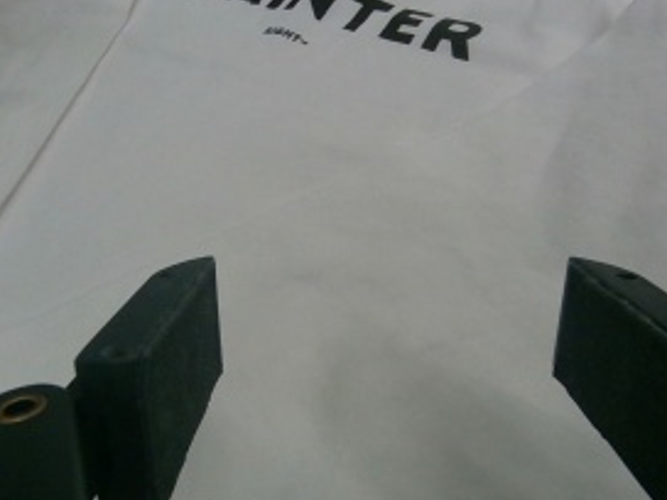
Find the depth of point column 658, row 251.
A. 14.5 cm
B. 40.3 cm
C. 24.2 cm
A.
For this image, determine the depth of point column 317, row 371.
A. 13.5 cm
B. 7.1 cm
A.
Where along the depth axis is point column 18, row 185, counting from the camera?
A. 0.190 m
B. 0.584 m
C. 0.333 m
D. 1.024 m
A.
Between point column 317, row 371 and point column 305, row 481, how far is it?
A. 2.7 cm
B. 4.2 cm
A.
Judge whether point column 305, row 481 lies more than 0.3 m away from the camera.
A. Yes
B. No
B.
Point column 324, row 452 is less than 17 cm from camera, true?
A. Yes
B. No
A.
